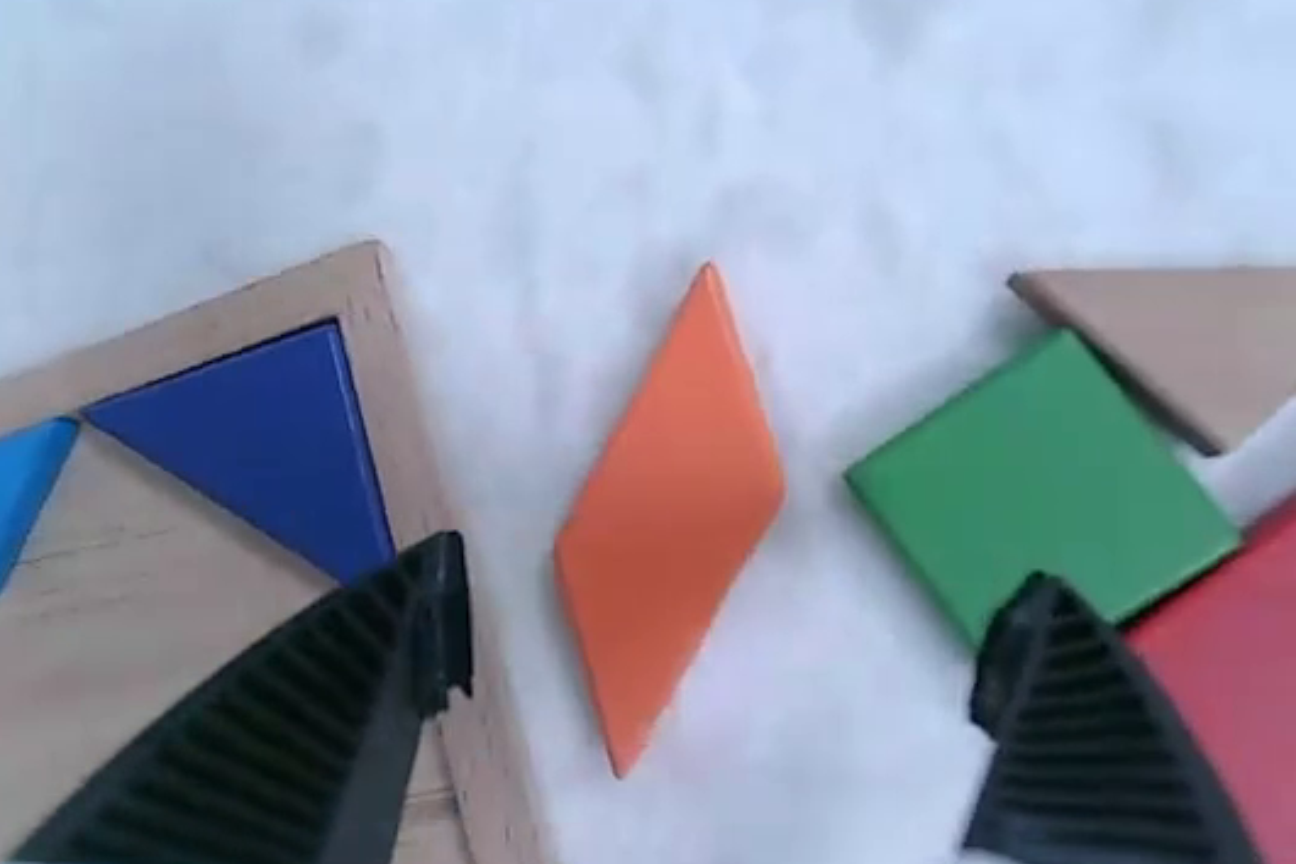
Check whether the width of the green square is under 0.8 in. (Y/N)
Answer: N
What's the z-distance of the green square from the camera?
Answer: Around 5.6 in
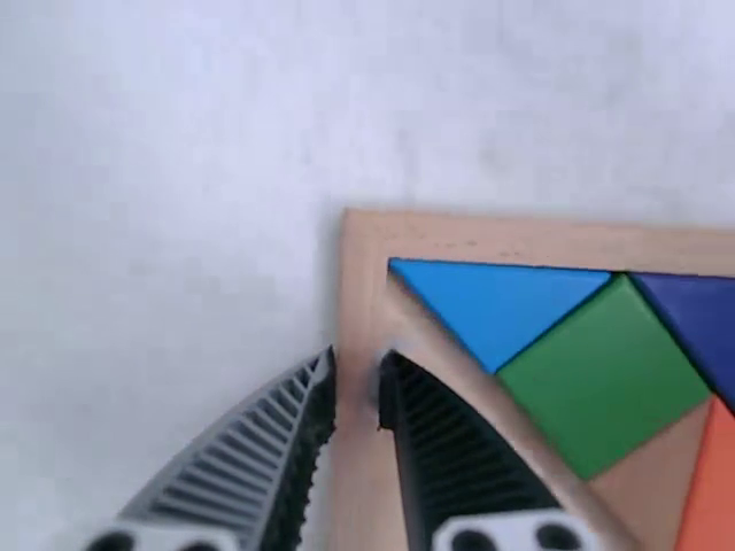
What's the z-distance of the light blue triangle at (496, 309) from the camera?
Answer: Around 4.4 in
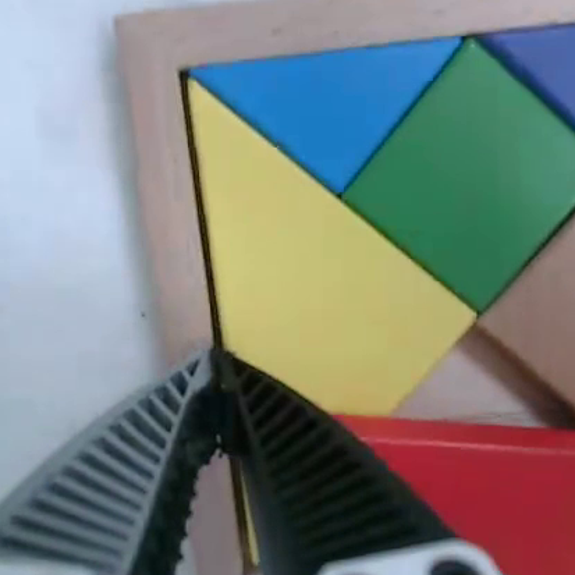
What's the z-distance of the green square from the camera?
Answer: Around 4.3 in
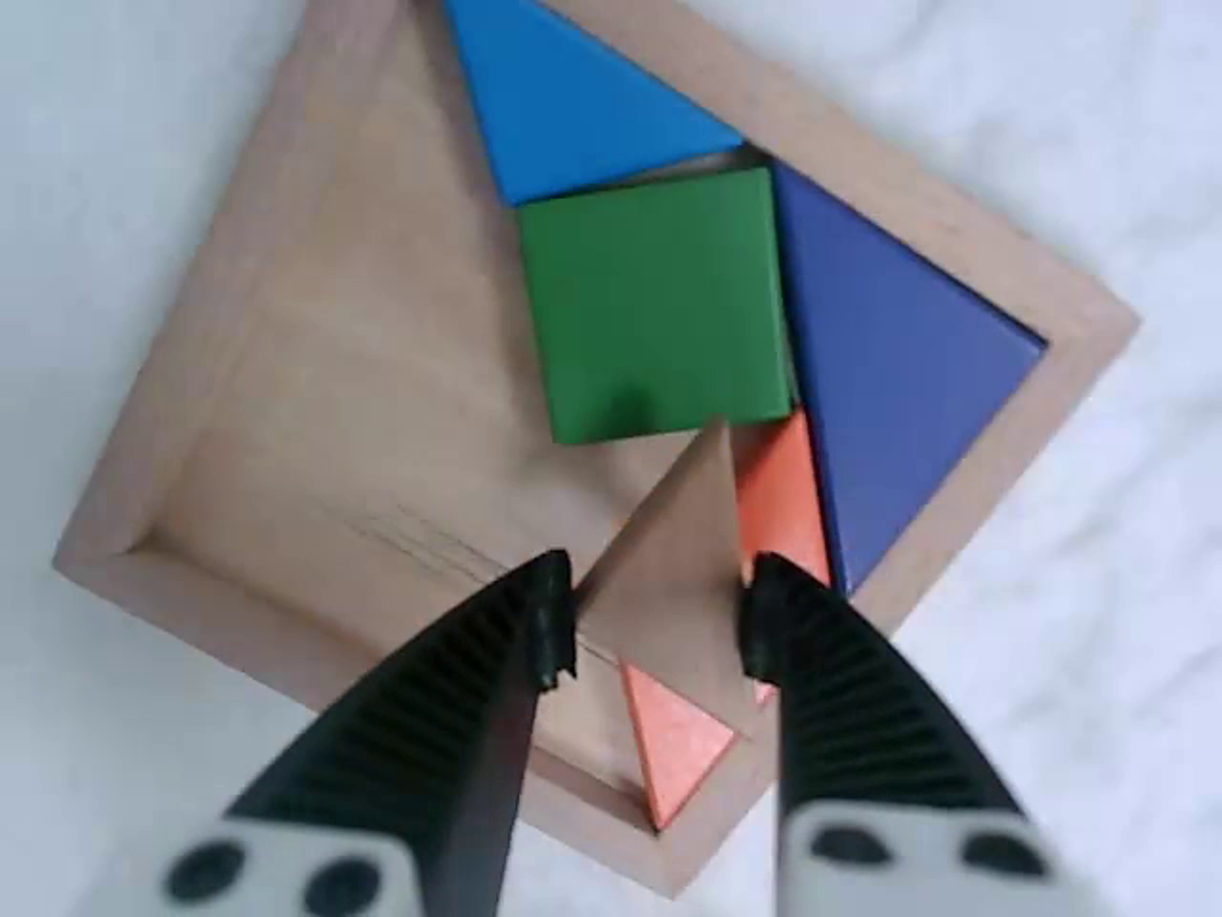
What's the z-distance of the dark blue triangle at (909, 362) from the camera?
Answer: Around 4.7 in
